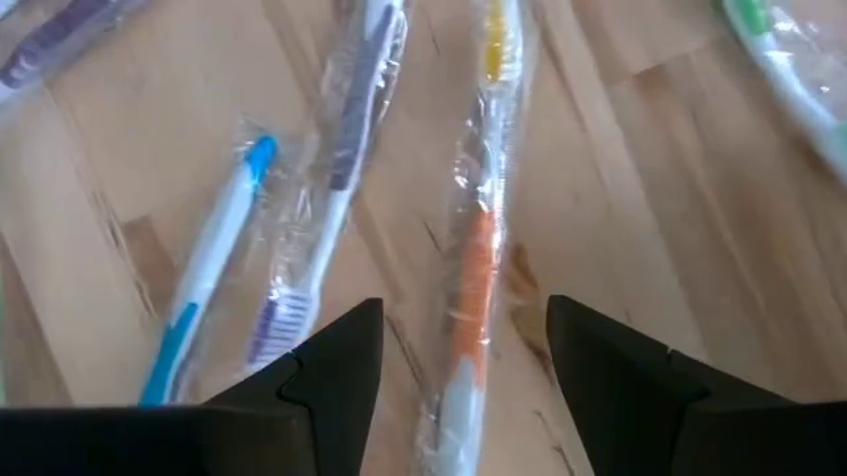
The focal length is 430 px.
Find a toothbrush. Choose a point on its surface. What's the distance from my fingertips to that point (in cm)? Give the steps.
Where the fingertips would meet: at (473, 309), depth ~ 10.9 cm
Toothbrush: at (236, 200), depth ~ 14.4 cm
Ahead = object depth - fingertip depth = 14.4 - 10.9 = 3.5 cm
Right of the fingertips ~ -7.7 cm
Down from the fingertips ~ -3.1 cm
Total distance = sqrt(ahead**2 + right**2 + down**2) = sqrt(3.5**2 + (-7.7)**2 + (-3.1)**2) = 9.0 cm
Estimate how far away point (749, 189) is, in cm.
13.8
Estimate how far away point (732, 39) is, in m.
0.14
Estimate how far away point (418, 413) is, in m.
0.15
